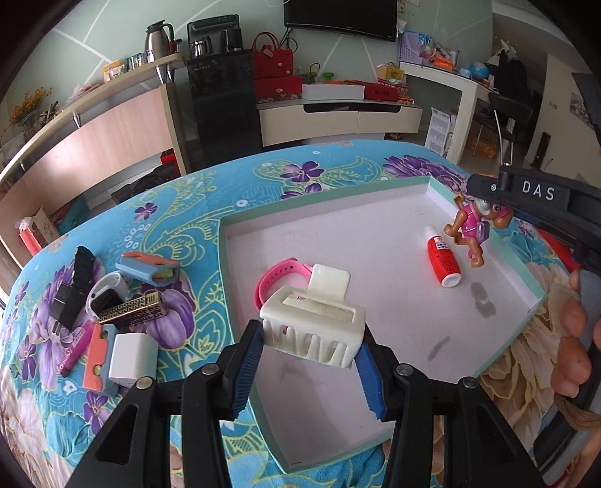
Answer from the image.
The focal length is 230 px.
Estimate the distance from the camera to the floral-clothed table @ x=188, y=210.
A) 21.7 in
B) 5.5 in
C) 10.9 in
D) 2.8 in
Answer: C) 10.9 in
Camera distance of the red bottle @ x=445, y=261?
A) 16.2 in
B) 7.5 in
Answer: B) 7.5 in
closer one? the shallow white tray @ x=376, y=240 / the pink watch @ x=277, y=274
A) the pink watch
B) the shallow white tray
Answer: A) the pink watch
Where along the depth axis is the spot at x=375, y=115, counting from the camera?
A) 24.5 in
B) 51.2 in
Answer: B) 51.2 in
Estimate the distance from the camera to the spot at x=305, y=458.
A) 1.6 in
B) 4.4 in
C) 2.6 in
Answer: B) 4.4 in
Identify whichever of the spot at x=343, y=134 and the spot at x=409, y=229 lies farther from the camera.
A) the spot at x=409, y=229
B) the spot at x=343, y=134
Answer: B) the spot at x=343, y=134
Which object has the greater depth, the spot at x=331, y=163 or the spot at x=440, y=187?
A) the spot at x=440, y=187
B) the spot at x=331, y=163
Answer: B) the spot at x=331, y=163
